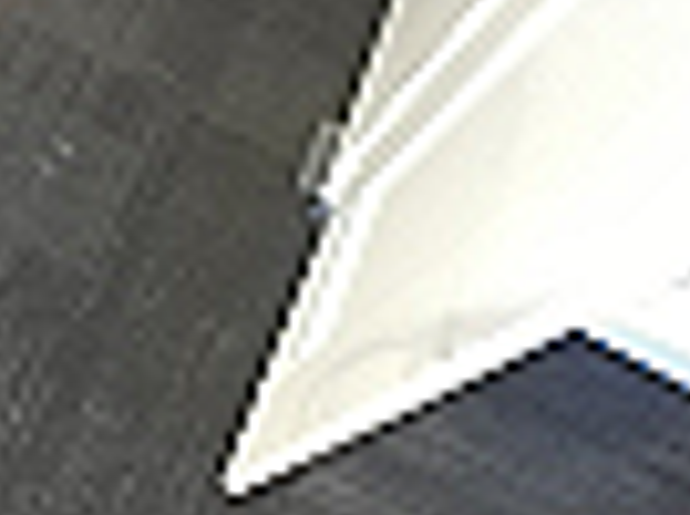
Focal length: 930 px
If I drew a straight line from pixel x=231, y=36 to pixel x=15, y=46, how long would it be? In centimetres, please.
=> 25.4
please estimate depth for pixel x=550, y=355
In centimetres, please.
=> 111.9
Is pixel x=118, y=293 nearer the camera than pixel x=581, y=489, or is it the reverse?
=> pixel x=118, y=293
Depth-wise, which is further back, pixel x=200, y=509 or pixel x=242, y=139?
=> pixel x=242, y=139
